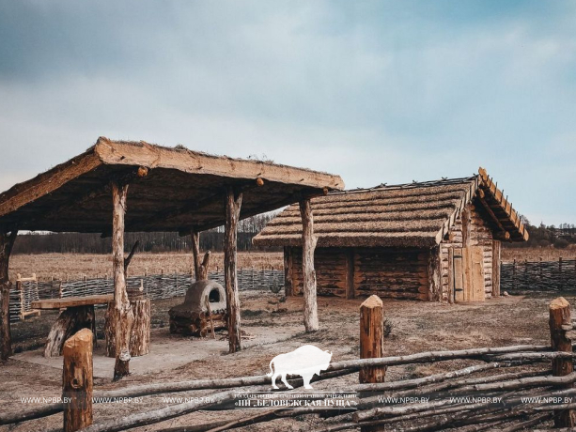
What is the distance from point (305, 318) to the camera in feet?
31.0

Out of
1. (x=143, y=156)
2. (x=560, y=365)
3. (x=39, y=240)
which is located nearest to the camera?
(x=560, y=365)

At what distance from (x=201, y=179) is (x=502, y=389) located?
16.2 ft

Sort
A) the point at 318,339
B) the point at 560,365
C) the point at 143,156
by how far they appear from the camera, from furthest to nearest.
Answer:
the point at 318,339, the point at 143,156, the point at 560,365

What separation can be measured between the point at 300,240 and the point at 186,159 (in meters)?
9.77

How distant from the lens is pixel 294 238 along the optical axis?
16.3m

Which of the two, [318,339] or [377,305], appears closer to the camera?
[377,305]

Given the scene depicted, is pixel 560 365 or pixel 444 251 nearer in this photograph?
pixel 560 365

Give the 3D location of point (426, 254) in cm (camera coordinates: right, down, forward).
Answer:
(418, 118, 1416)

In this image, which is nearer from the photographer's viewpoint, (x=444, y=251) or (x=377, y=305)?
(x=377, y=305)

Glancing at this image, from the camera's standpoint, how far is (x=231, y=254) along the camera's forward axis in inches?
310

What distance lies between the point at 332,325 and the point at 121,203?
5.75 metres

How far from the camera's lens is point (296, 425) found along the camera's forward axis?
4.53 m

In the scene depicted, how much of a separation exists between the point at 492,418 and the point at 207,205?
640 centimetres

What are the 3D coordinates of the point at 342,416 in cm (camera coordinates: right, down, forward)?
(52, 192, 450)

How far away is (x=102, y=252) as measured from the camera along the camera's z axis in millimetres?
52202

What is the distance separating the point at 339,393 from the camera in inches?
136

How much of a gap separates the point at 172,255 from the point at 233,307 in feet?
127

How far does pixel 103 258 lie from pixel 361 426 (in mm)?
40787

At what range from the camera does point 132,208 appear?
9555 millimetres

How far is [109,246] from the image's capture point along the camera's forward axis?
55.3m

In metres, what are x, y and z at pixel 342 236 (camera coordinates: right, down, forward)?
(1.72, 0.64, 14.82)

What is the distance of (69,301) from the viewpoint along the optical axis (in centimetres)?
840
